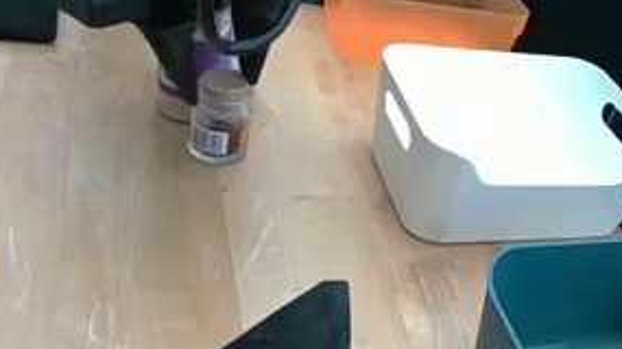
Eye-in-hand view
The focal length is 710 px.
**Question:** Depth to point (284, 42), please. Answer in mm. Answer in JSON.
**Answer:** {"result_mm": 671}

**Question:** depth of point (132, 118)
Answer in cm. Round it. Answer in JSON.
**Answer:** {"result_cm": 53}

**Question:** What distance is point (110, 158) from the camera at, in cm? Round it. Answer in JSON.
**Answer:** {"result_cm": 50}

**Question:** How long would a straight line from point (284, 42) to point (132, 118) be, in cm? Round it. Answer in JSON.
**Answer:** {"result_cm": 19}

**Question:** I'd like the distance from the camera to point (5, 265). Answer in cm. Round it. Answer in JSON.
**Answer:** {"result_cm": 41}

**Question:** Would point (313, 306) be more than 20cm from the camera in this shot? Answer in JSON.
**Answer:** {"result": false}

